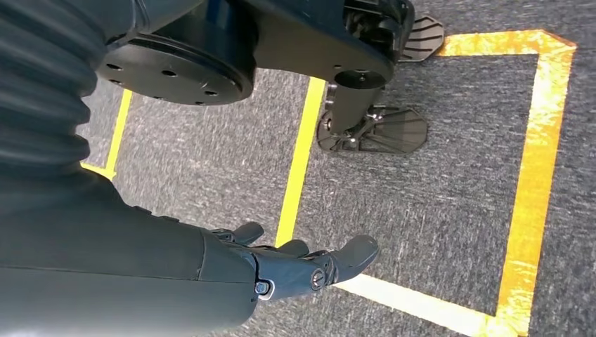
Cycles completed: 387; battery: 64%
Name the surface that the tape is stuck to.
A grey carpeted floor
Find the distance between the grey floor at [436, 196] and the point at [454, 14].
32.0 centimetres
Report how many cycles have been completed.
387 cycles have been completed.
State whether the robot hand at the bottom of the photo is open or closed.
The hand looks open, with its fingers extended and nothing held in it.
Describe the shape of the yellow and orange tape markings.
Straight strips meeting at corners
